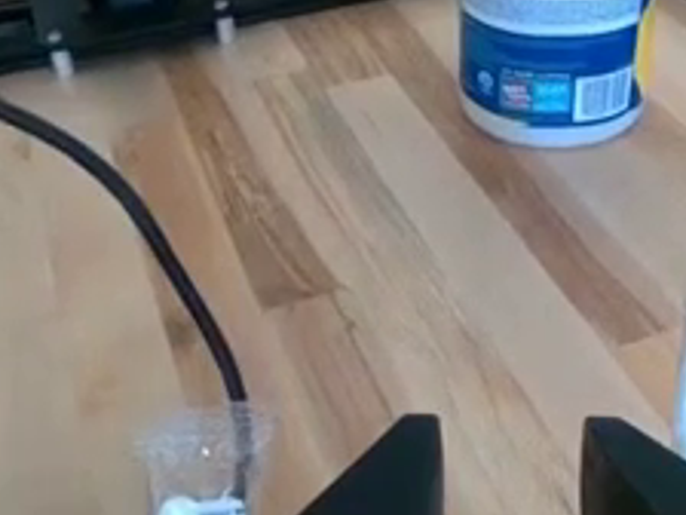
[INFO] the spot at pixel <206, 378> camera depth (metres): 0.431
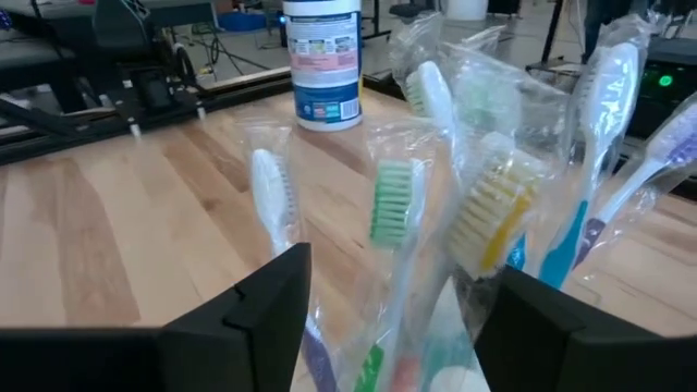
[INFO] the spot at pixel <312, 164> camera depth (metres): 0.460
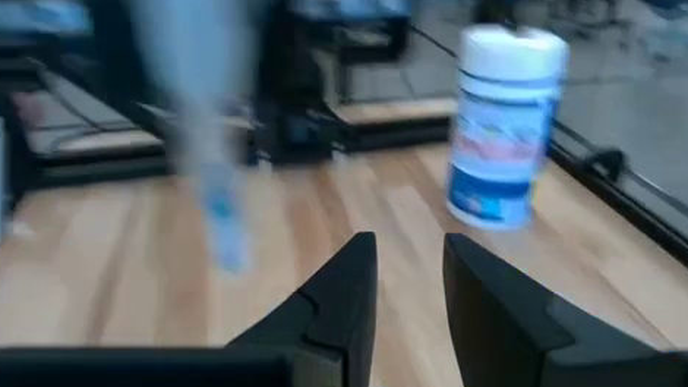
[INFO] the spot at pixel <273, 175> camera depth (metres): 0.672
